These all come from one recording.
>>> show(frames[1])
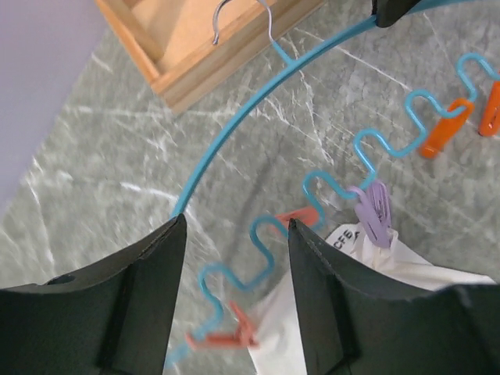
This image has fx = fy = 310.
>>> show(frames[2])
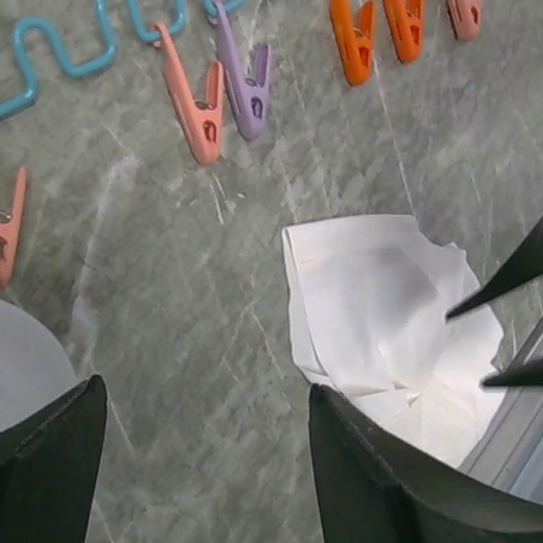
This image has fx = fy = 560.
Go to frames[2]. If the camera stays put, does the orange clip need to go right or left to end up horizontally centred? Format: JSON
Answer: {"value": "left"}
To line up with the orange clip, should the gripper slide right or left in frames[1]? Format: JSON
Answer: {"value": "right"}
